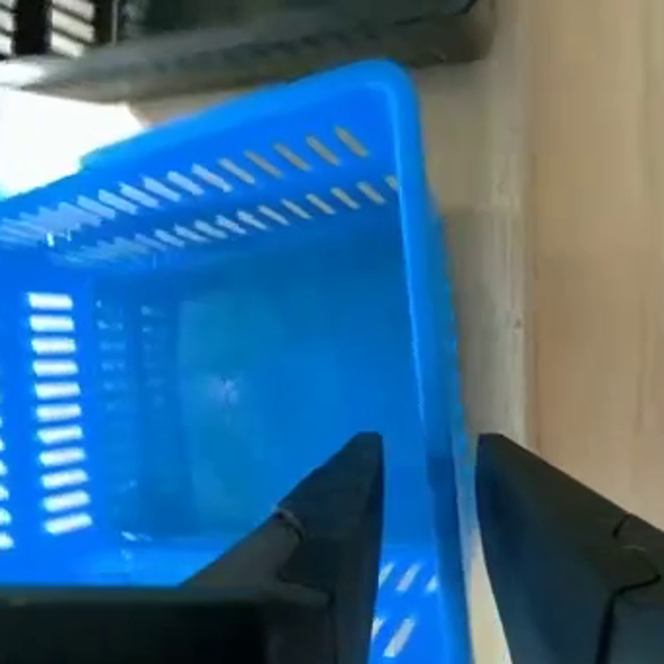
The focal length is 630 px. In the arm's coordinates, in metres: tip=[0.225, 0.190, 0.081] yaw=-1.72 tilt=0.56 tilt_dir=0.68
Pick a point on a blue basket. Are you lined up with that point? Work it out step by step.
Blue basket: pixel (169, 319)
Spot straight below the gripper: (441, 465)
Offset right in the image ≈ -0.130 m
Offset up in the image ≈ 0.036 m
Image right, in the arm's axes = (cos(yaw), sin(yaw)) = (cos(-1.72), sin(-1.72)) = (-0.149, -0.989)
Image up, in the arm's axes = (-sin(yaw), cos(yaw)) = (0.989, -0.149)
Move = offset right × image right + offset up × image up = -0.130 × (-0.149, -0.989) + 0.036 × (0.989, -0.149) = (0.055, 0.123) m
Goal = tip + move = (0.225, 0.190) + (0.055, 0.123) = (0.280, 0.313) m
Distance to move = √(0.055² + 0.123²) = 0.135 m
Lined up (within 0.02 m)? 0.135 ≥ 0.02, so no
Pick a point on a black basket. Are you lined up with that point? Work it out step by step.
Black basket: pixel (49, 39)
Spot straight below the gripper: (441, 465)
Offset right in the image ≈ -0.141 m
Offset up in the image ≈ 0.122 m
Image right, in the arm's axes = (cos(yaw), sin(yaw)) = (cos(-1.72), sin(-1.72)) = (-0.149, -0.989)
Image up, in the arm's axes = (-sin(yaw), cos(yaw)) = (0.989, -0.149)
Move = offset right × image right + offset up × image up = -0.141 × (-0.149, -0.989) + 0.122 × (0.989, -0.149) = (0.142, 0.121) m
Goal = tip + move = (0.225, 0.190) + (0.142, 0.121) = (0.367, 0.311) m
Distance to move = √(0.142² + 0.121²) = 0.187 m
Lined up (within 0.02 m)? 0.187 ≥ 0.02, so no
